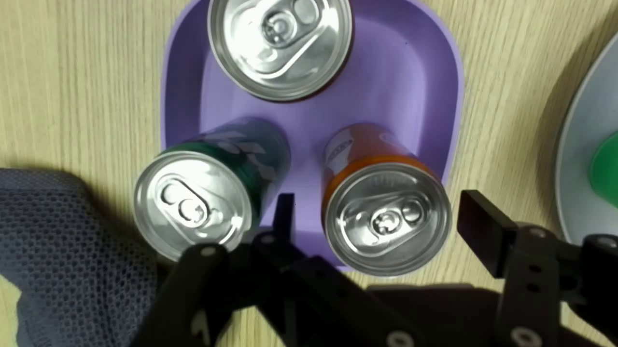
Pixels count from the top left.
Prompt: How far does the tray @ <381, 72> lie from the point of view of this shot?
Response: around 9.2 inches

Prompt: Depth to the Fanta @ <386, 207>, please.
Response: around 5.7 inches

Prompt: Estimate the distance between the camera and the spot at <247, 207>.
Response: around 5.8 inches

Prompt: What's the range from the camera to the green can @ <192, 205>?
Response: around 5.8 inches

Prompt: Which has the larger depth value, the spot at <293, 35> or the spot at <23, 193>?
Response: the spot at <23, 193>

